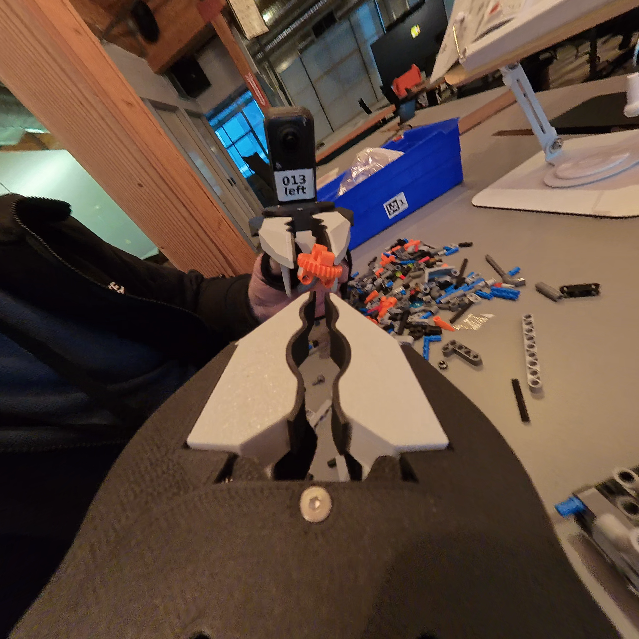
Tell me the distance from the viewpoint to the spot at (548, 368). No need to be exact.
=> ~7 inches
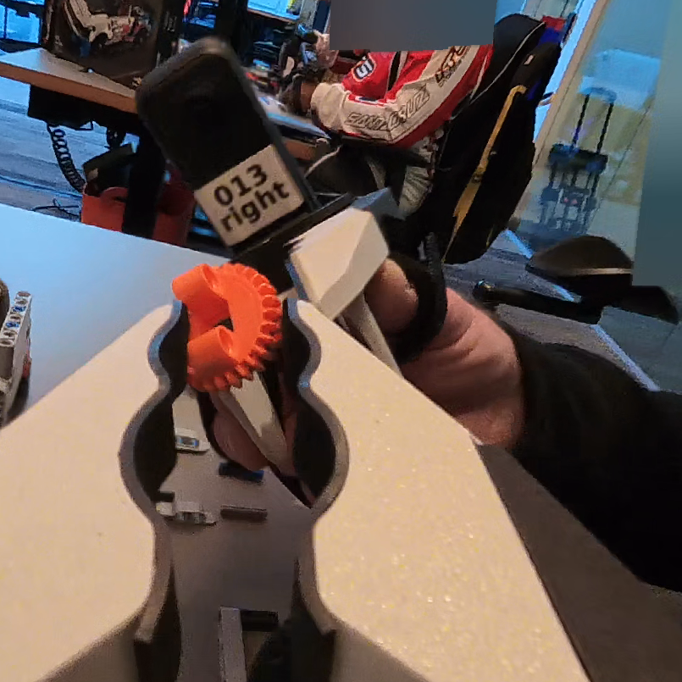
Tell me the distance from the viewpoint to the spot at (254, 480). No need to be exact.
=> ~14 inches
